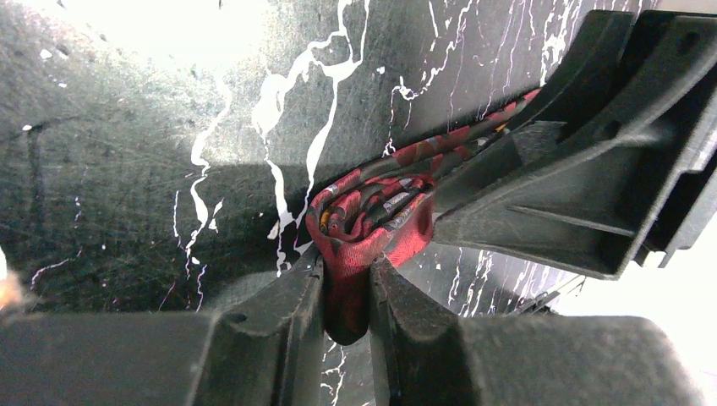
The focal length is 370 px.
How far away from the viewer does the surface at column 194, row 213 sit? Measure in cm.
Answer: 12.0 cm
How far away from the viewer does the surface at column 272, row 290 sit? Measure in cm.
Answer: 9.3 cm
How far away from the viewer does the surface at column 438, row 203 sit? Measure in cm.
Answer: 19.2 cm
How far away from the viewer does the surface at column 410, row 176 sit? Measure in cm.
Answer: 17.8 cm
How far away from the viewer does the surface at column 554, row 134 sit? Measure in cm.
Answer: 17.6 cm
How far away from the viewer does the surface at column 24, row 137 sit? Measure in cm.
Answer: 8.5 cm
